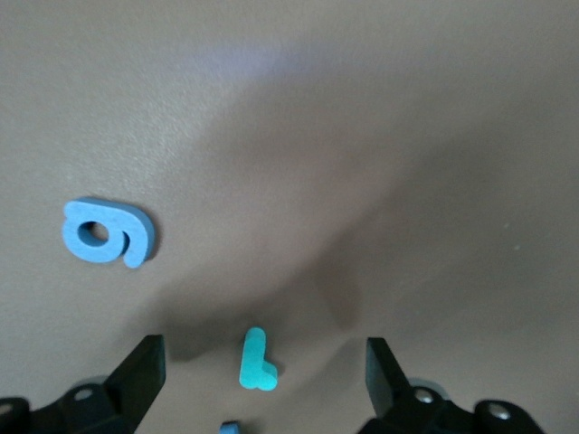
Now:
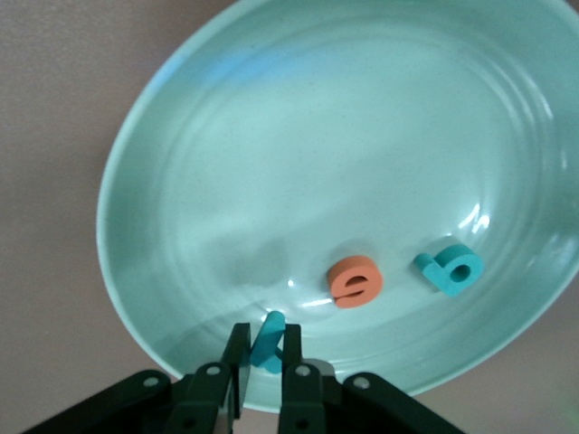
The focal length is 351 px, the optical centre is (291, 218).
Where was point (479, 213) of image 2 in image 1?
out of view
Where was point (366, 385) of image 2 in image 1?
on the gripper
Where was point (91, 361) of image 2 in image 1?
out of view
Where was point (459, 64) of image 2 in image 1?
out of view
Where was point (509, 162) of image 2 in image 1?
out of view
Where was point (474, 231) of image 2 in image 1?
out of view
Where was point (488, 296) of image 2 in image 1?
out of view
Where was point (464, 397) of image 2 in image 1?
out of view
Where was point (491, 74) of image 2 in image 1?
out of view
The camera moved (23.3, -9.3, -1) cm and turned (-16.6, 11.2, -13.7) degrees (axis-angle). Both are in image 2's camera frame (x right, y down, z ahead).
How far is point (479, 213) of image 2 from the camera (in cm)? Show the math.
Match in image 1: out of view, so can't triangulate
Depth ≈ 16.0 cm
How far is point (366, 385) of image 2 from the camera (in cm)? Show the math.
Match in image 1: it moves with the camera, so can't triangulate
Depth ≈ 10.7 cm
